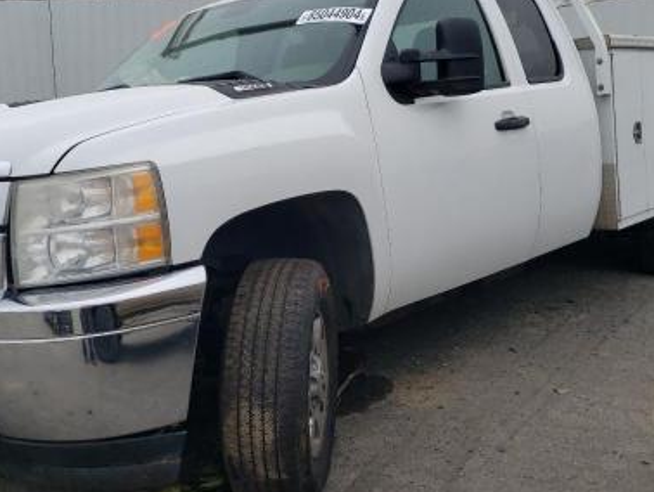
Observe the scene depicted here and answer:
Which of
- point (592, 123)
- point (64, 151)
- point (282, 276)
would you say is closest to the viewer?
point (64, 151)

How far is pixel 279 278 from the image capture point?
9.05 ft

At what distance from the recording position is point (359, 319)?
334 cm

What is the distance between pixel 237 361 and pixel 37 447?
2.06ft

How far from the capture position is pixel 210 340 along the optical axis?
2.82 meters

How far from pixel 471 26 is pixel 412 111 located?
1.27 ft

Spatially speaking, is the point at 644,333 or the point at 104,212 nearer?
the point at 104,212

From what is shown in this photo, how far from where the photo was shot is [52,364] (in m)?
2.24

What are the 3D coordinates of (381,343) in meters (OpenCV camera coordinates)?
(0.29, 0.52, 4.62)

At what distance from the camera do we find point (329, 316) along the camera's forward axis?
9.68 ft

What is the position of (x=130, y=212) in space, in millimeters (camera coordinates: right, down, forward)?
(-538, -92, 2324)

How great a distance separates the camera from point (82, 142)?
2.34 meters

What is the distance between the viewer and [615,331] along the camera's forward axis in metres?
4.75

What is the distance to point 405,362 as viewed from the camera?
432cm

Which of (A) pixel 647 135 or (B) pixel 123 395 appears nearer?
(B) pixel 123 395

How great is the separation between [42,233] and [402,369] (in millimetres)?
2342

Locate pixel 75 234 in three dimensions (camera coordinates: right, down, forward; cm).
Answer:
(-68, -3, 230)

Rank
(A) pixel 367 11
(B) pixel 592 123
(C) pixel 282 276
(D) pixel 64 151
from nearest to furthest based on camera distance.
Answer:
(D) pixel 64 151 < (C) pixel 282 276 < (A) pixel 367 11 < (B) pixel 592 123

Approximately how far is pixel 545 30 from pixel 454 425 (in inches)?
85.2

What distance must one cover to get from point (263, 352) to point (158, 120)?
766mm

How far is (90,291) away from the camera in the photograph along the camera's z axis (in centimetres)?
228

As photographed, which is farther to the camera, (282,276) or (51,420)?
(282,276)

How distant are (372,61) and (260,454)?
5.09 ft
